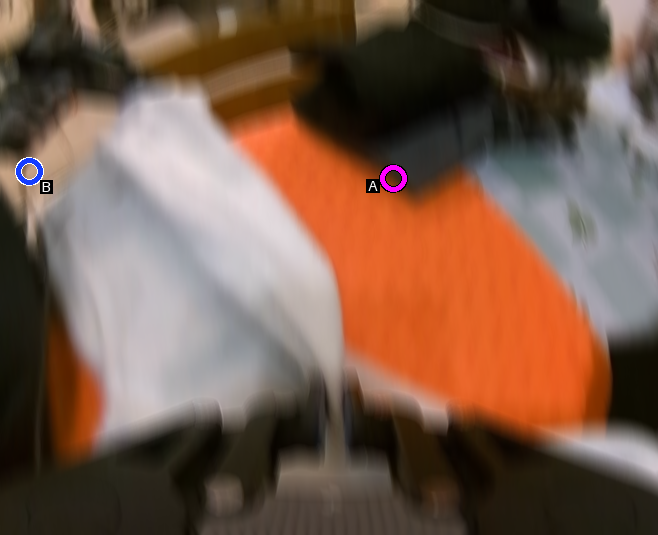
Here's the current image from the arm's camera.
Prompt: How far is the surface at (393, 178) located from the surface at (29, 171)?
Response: about 2.245 meters

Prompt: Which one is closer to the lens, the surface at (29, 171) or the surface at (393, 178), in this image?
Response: the surface at (393, 178)

